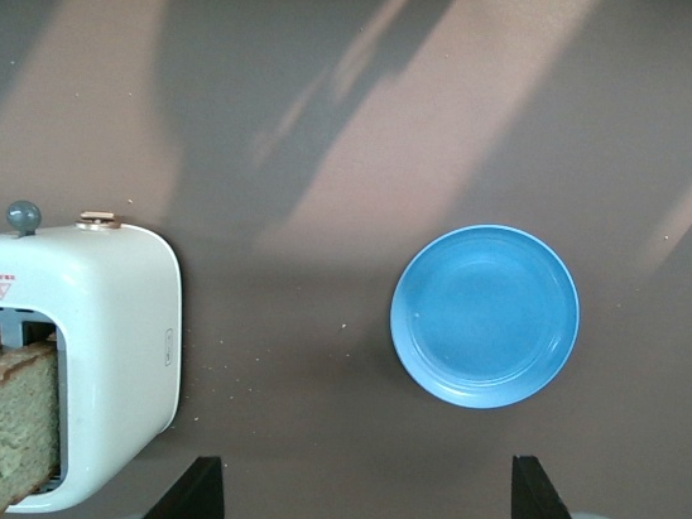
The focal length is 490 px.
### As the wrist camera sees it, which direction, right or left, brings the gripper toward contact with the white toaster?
Left.

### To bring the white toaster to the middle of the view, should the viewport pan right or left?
Left.

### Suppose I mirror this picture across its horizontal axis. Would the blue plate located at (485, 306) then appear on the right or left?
Right.

